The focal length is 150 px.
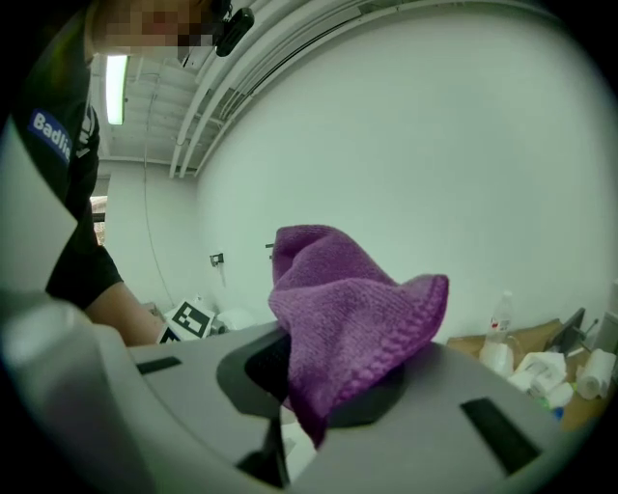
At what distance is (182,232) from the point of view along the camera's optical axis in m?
1.832

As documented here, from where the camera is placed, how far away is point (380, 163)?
511mm

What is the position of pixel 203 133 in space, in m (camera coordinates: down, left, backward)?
(-1.556, 1.505, -1.428)

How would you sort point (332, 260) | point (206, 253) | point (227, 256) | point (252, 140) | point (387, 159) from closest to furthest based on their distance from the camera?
point (332, 260), point (387, 159), point (252, 140), point (227, 256), point (206, 253)

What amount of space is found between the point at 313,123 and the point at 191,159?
2315mm

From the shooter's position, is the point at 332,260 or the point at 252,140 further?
the point at 252,140

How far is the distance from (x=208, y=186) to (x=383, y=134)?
207.9 cm

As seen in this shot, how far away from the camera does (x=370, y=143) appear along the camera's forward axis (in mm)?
521

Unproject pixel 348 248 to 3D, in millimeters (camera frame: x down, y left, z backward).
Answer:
(2, -26, -104)

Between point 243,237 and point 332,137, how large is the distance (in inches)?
37.73

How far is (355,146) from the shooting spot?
55.8 cm

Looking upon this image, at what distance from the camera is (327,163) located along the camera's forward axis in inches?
25.43

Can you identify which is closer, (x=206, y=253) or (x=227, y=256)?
(x=227, y=256)

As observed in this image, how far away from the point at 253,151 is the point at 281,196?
55.2cm

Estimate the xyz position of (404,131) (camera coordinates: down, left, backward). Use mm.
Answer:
(-457, -366, -434)

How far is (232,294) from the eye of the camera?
1.382 m

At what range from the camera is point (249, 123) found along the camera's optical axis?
102.6cm

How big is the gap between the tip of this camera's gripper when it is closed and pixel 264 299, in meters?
1.064

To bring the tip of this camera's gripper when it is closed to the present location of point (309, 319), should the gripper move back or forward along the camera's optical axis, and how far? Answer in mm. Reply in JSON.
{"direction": "back", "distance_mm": 38}

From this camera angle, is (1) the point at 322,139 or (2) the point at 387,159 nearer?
(2) the point at 387,159

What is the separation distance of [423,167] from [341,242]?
0.577 m

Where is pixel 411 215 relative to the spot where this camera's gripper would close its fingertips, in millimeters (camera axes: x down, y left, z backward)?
(-165, -373, -364)

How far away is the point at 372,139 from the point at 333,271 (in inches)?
26.57

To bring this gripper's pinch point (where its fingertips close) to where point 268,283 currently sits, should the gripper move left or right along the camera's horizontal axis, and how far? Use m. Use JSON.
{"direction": "left", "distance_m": 0.298}

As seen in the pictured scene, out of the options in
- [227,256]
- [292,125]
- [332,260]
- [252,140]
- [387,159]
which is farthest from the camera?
[227,256]

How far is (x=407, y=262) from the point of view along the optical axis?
494 millimetres

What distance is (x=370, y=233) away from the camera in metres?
0.570
